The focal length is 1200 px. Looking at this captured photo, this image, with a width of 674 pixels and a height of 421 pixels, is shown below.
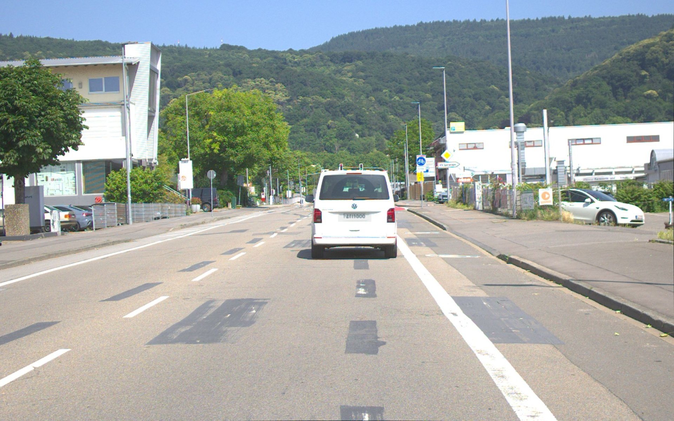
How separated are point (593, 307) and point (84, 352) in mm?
6937

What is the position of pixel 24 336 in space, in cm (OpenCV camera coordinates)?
(-344, 144, 1337)

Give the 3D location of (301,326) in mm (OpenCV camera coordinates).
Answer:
(-377, 1364, 13731)

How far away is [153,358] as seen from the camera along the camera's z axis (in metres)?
11.0

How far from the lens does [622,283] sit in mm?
17220

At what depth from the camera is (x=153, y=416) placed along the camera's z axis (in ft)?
26.8

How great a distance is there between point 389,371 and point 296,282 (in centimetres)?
993

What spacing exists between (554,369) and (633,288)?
673 centimetres

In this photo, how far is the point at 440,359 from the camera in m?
10.8

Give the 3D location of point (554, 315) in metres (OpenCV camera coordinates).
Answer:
(2.69, 1.33, 14.76)

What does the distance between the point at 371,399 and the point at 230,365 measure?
2155 mm

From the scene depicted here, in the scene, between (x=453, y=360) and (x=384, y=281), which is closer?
(x=453, y=360)

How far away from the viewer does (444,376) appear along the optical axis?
32.1 feet

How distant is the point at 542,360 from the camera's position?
1072 cm

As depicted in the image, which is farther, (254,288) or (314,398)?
(254,288)

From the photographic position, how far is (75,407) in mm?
8534

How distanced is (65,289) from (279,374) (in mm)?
11886

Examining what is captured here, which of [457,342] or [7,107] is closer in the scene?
[457,342]

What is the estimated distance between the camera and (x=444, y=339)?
12.4m

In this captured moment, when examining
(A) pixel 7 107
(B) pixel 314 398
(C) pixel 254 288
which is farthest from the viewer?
(A) pixel 7 107

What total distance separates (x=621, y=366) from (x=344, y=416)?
3.31m

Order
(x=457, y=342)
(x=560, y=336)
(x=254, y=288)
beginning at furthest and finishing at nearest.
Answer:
(x=254, y=288)
(x=560, y=336)
(x=457, y=342)

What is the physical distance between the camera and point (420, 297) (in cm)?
1704
